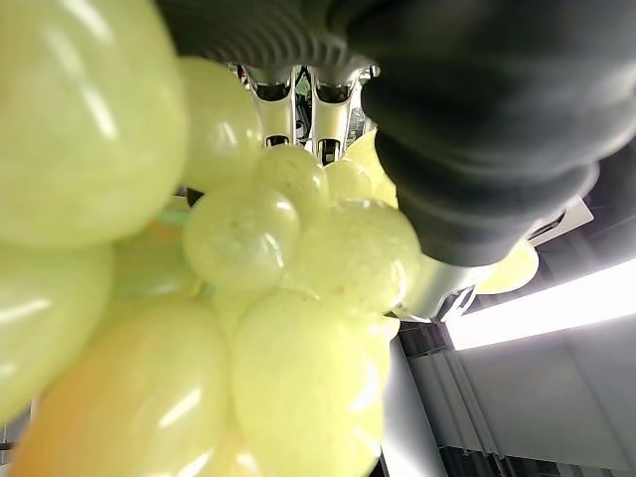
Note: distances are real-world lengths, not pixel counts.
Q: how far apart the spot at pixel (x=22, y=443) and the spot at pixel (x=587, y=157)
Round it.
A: As the crow flies, the spot at pixel (x=22, y=443) to the spot at pixel (x=587, y=157) is 5 inches.
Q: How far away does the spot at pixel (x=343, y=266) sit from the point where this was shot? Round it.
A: The range from the camera to the spot at pixel (x=343, y=266) is 3 inches.
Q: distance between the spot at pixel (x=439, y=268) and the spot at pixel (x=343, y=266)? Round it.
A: A string stretched from the spot at pixel (x=439, y=268) to the spot at pixel (x=343, y=266) would measure 1 inch.
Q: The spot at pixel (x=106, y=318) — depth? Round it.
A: The spot at pixel (x=106, y=318) lies at roughly 3 inches from the camera.
